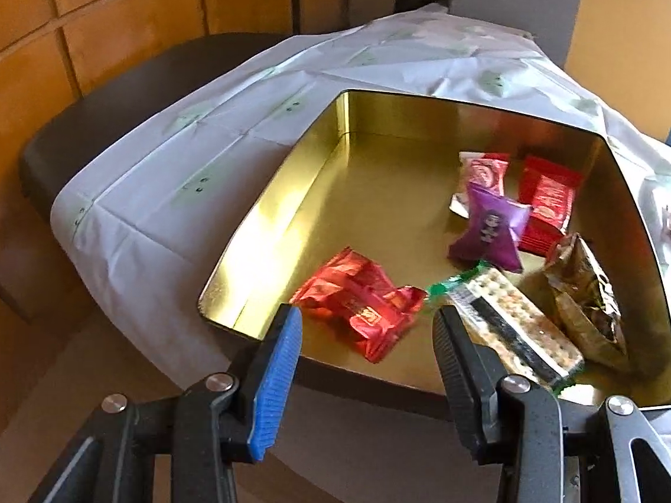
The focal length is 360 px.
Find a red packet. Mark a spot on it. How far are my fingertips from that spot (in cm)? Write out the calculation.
Where the fingertips would meet: at (364, 312), depth ≈ 13.1 cm
Red packet: at (363, 302), depth ≈ 20.3 cm
Ahead = object depth − fingertip depth = 20.3 − 13.1 = 7.2 cm
Right of the fingertips ≈ -0.1 cm
Down from the fingertips ≈ 1.3 cm
Straight-line distance = √(ahead² + right² + down²) = √(7.2² + (-0.1)² + 1.3²) = 7.3 cm
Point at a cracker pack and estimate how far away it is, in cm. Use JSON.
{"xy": [517, 326], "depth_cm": 19.0}
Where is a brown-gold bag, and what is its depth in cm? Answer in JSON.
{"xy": [585, 296], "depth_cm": 19.6}
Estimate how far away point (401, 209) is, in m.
0.30
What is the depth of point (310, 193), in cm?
30.9
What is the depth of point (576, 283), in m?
0.21
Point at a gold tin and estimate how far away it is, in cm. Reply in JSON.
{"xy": [274, 219], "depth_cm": 25.6}
